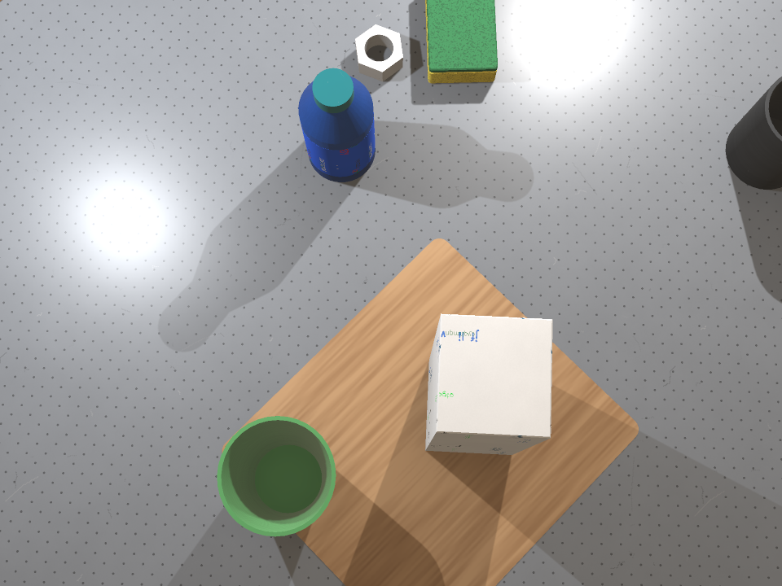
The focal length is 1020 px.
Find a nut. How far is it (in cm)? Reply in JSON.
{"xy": [379, 39], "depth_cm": 88.3}
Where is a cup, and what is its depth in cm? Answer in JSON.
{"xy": [276, 476], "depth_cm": 81.3}
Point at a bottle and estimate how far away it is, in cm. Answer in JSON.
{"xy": [338, 125], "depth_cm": 76.4}
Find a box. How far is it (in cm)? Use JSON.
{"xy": [489, 384], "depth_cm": 62.5}
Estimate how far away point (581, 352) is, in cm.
83.8
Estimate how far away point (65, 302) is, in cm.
84.7
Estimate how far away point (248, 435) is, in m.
0.748
